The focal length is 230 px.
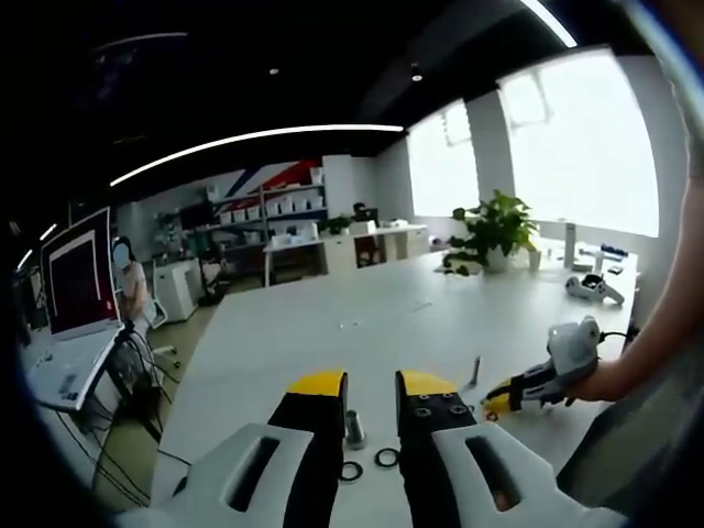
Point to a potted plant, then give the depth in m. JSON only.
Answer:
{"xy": [495, 231], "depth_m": 0.816}

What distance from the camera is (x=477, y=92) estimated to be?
7.136 feet

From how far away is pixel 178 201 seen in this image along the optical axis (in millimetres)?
4271

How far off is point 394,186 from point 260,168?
334.3 centimetres

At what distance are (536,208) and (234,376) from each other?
277.5 centimetres

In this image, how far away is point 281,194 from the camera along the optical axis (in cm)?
515.8

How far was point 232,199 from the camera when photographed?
4.789 m

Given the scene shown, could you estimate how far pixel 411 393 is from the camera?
8.8 centimetres

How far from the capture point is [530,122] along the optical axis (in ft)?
5.513

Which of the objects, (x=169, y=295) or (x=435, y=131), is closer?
(x=169, y=295)

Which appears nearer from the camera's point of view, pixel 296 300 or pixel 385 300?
pixel 385 300

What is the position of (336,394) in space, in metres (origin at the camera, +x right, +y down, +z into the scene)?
(-0.012, 0.049, 0.081)

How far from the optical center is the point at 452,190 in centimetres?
338.0

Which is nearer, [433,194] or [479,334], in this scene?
[479,334]

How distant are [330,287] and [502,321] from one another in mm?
676

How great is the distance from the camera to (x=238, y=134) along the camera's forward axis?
9.921 feet

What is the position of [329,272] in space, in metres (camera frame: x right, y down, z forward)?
(-0.498, 0.051, 3.110)

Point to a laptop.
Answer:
(77, 287)

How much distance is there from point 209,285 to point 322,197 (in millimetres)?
3336
